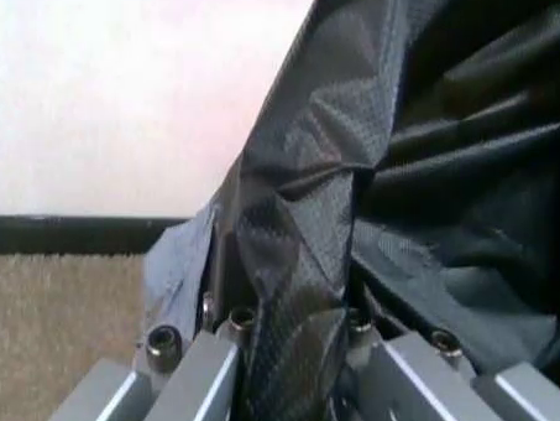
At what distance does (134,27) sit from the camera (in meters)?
0.33

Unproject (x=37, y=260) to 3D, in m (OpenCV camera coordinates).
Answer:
(-0.296, 0.046, 0.460)

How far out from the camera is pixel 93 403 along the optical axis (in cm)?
7.0

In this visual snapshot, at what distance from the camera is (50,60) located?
0.32 meters

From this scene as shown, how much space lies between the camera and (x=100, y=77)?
1.138 feet

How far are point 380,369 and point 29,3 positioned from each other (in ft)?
1.06

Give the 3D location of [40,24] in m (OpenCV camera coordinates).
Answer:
(-0.188, -0.110, 0.297)

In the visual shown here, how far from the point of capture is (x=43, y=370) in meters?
0.41

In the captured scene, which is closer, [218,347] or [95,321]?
[218,347]

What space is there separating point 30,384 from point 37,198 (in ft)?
0.49

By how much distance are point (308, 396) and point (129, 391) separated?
0.04 meters

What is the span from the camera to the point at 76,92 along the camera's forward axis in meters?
0.35

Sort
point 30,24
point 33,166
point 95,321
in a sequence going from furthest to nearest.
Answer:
point 95,321
point 33,166
point 30,24

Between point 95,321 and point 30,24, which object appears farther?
point 95,321

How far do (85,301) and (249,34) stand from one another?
1.009 feet

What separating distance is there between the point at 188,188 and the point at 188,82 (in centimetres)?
12.5

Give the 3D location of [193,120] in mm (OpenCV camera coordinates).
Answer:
(-92, -71, 416)

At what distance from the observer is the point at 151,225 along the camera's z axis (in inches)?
19.67

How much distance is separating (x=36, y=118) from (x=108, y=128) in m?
0.06

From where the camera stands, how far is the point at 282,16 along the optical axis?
0.37m

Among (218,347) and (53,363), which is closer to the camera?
(218,347)

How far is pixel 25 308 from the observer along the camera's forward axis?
1.415 ft

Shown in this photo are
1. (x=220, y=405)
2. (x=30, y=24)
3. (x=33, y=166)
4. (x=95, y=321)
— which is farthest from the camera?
(x=95, y=321)
